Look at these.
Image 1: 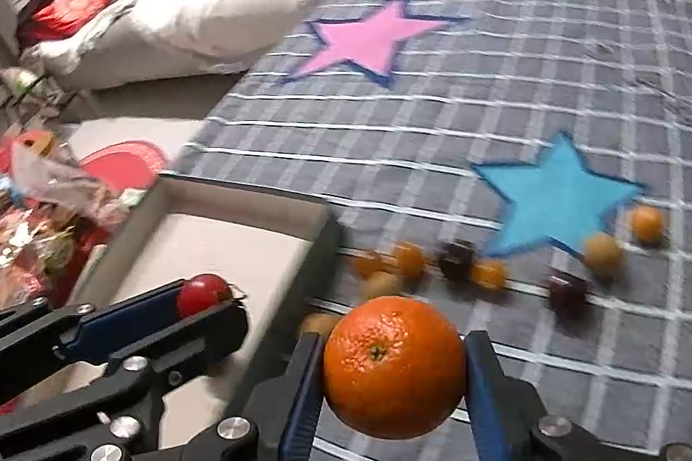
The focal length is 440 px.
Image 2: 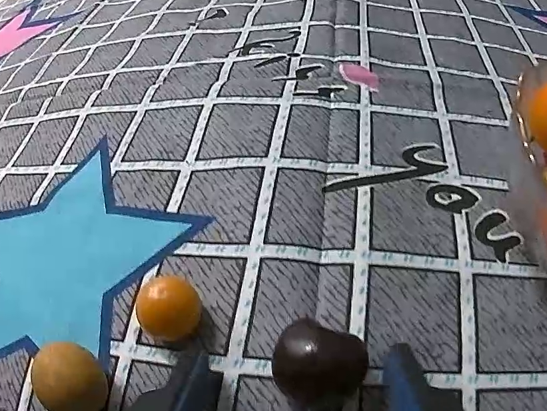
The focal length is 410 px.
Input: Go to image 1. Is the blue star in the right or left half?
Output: Right.
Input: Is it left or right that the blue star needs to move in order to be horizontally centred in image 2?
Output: Right.
